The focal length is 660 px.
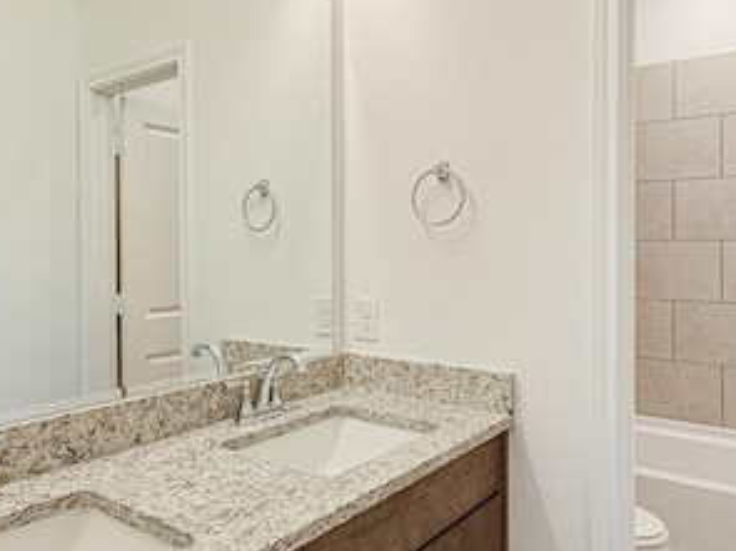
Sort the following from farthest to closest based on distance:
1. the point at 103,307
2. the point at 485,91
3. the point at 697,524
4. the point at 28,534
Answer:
1. the point at 697,524
2. the point at 485,91
3. the point at 103,307
4. the point at 28,534

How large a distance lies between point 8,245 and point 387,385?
1.03 metres

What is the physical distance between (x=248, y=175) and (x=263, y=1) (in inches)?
18.0

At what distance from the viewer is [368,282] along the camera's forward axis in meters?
1.89

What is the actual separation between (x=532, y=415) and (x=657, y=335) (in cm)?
184

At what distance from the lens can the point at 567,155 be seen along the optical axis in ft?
5.11

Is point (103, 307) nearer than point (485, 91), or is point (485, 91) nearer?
point (103, 307)

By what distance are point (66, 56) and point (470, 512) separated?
1.29m

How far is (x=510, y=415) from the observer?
1.64 meters

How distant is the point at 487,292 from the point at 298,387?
55 cm

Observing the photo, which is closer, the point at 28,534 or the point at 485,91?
the point at 28,534

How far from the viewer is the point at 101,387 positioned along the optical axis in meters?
1.34

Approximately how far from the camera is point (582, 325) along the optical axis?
61.2 inches

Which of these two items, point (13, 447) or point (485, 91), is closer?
point (13, 447)

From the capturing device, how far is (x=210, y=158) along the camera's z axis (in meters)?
1.63

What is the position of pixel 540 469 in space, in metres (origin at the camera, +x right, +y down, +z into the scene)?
(0.41, 0.46, 1.63)

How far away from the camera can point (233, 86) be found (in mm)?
1670

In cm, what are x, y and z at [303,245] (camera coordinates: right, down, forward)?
(-19, -9, 183)

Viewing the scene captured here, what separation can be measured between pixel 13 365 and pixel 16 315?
0.09m

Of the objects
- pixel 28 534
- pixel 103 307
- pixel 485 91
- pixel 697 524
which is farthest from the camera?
pixel 697 524

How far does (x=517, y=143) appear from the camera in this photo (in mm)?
1626

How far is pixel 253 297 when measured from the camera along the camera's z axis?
1731mm

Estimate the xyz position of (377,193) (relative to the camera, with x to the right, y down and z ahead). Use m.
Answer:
(0.02, -0.24, 1.86)
